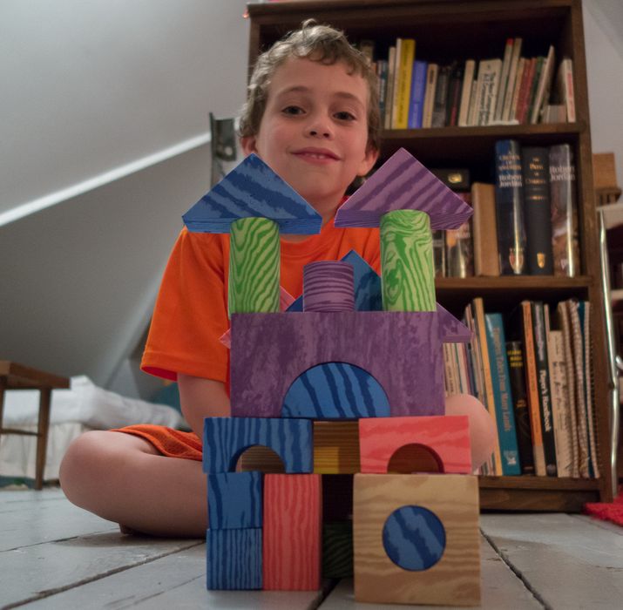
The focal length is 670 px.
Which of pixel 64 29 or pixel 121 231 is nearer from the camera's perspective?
pixel 64 29

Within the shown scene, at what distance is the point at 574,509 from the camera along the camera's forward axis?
1.44m

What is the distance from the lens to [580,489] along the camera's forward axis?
1443 millimetres

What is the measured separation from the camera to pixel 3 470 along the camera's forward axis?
2.91 m

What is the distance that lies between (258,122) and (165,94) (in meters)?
2.02

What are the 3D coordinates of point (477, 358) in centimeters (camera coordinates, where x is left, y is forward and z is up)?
(-38, 153, -12)

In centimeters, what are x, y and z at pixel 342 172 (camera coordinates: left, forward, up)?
(-5, 110, 22)

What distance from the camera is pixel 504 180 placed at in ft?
5.17

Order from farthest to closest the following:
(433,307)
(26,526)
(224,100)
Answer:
(224,100), (26,526), (433,307)

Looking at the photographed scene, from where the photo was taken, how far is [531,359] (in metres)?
1.49

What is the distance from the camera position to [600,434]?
4.71 ft

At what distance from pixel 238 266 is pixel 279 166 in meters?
0.49

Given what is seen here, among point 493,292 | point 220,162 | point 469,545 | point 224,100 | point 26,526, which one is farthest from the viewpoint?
point 224,100

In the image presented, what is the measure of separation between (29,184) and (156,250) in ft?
3.72

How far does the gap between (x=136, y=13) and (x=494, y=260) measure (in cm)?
180

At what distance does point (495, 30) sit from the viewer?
5.44 ft

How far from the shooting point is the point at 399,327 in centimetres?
59

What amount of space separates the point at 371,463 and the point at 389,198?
25 centimetres

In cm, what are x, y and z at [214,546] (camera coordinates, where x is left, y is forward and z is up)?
(8, 57, -21)

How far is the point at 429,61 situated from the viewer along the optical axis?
1.77m

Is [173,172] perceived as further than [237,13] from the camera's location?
Yes

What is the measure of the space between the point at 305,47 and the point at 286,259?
0.36 metres

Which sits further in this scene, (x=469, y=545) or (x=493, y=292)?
(x=493, y=292)
